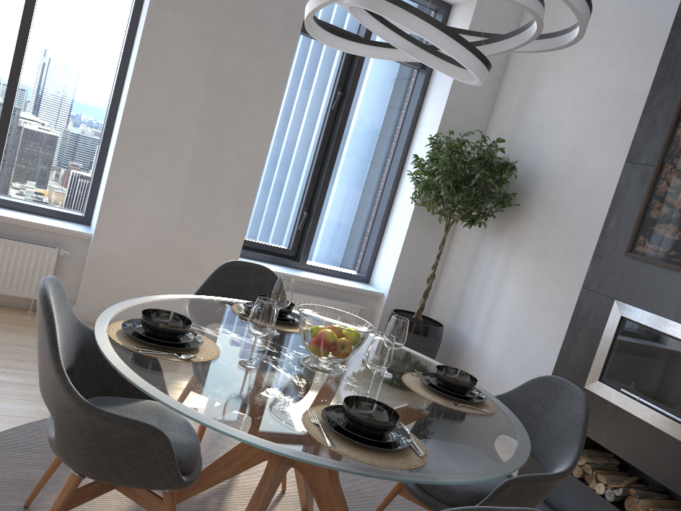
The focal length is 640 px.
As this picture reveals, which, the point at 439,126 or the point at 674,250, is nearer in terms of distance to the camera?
the point at 674,250

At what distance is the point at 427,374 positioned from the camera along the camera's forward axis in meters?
2.47

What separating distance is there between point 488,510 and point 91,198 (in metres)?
3.88

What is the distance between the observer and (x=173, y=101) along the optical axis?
4.19 m

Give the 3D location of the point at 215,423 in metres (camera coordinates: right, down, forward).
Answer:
(-0.30, 0.41, 1.55)

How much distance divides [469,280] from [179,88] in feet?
8.48

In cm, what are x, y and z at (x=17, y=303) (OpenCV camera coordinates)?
(-213, 32, 421)

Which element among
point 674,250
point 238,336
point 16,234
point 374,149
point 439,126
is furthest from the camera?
point 374,149

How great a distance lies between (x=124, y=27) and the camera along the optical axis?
14.4 feet

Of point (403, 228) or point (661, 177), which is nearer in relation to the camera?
point (661, 177)

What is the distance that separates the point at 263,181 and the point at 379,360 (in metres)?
3.29

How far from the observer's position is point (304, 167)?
16.9ft

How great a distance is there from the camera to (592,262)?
3.63 m

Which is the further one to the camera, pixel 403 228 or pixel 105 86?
pixel 403 228

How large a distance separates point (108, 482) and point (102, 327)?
462 mm

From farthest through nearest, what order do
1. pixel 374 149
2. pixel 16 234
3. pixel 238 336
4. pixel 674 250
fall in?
pixel 374 149 → pixel 16 234 → pixel 674 250 → pixel 238 336

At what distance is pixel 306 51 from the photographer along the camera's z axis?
4.95 metres

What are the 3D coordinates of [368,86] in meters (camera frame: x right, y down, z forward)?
(0.23, -1.37, 5.23)

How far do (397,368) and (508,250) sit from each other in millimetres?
2495

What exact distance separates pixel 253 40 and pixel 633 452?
336cm

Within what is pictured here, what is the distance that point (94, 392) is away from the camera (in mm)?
2209

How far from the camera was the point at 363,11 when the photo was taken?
2204mm

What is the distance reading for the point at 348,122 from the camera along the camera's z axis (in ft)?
17.2
